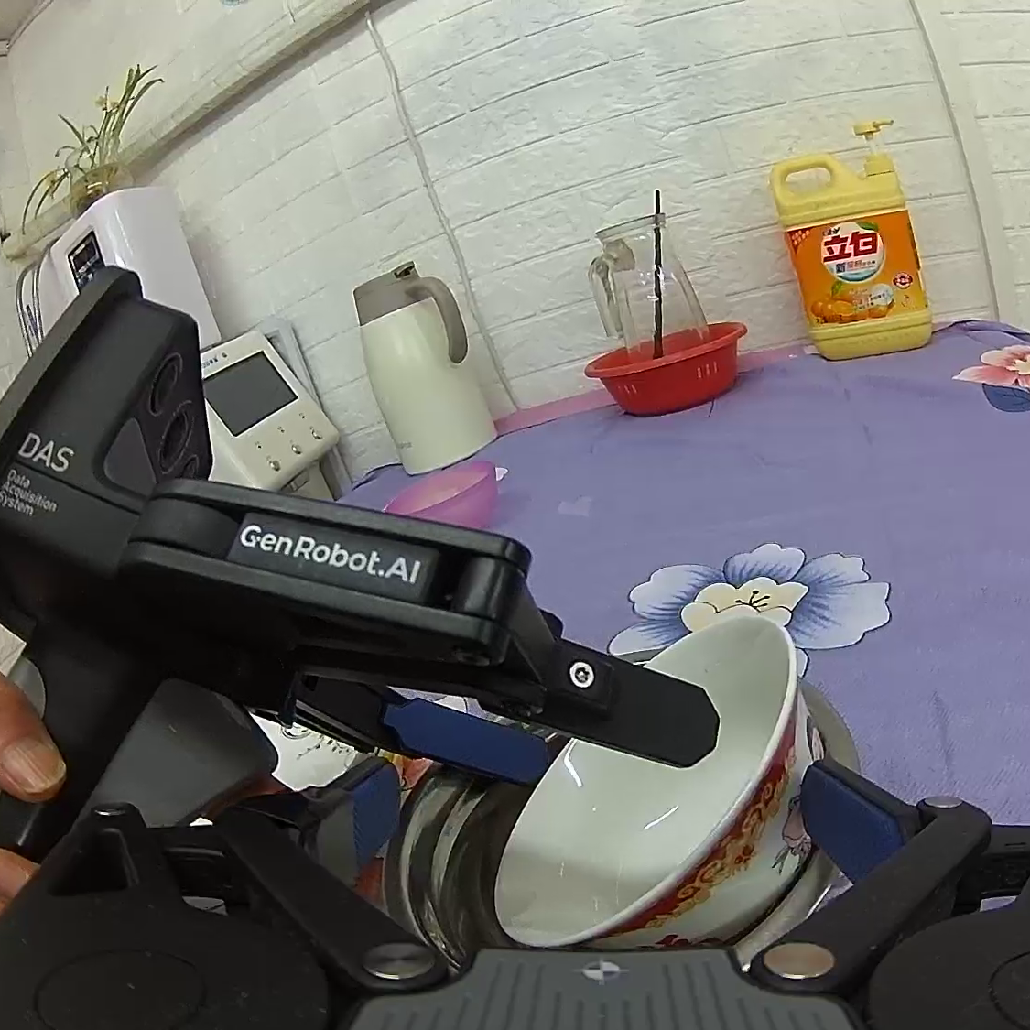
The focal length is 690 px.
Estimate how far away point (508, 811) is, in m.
0.224
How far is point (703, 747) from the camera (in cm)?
14.9
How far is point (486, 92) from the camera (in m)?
0.681
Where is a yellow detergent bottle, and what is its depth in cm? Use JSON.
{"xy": [850, 233], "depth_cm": 61.2}
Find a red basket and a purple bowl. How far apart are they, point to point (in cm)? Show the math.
Red basket: pixel (692, 374), depth ~ 66.5 cm
Purple bowl: pixel (468, 493), depth ~ 52.0 cm
Difference across the image ~ 24.4 cm
Depth difference = 66.5 - 52.0 = 14.5 cm
Total distance = sqrt(difference across the image**2 + depth difference**2) = sqrt(24.4**2 + 14.5**2) = 28.4 cm
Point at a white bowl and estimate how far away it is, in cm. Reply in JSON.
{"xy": [626, 849], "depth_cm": 18.8}
